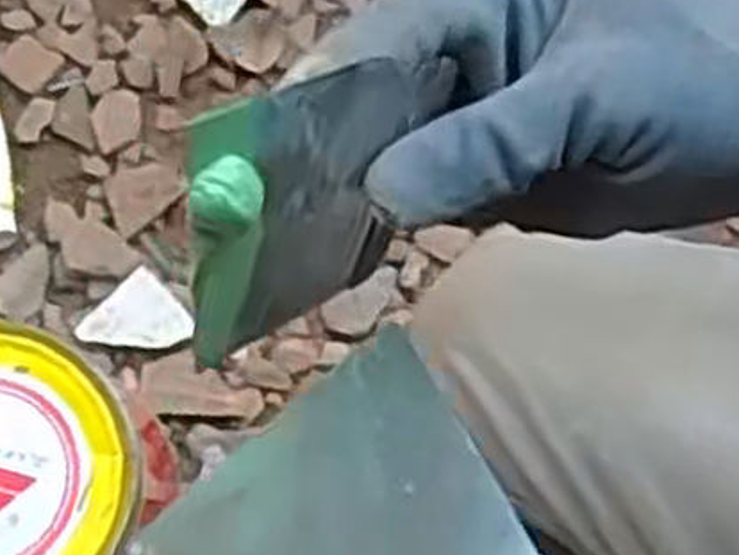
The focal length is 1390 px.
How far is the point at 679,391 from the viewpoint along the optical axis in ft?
2.01

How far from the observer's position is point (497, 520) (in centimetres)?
35.0

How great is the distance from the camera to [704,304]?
62.9 cm

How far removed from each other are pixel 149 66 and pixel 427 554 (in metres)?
0.57

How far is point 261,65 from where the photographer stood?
0.87m

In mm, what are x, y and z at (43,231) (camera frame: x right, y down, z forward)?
(-200, -29, 845)

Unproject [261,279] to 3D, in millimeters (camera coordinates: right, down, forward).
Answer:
(-28, 0, 364)

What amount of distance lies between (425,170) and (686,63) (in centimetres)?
7.2

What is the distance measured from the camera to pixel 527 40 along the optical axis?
37.6 centimetres

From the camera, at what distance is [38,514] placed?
653mm

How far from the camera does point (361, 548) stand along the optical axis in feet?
1.23

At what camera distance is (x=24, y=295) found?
32.76 inches

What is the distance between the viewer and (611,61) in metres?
0.36

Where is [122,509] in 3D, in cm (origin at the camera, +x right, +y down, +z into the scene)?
(-11.8, 11.1, 66.0)
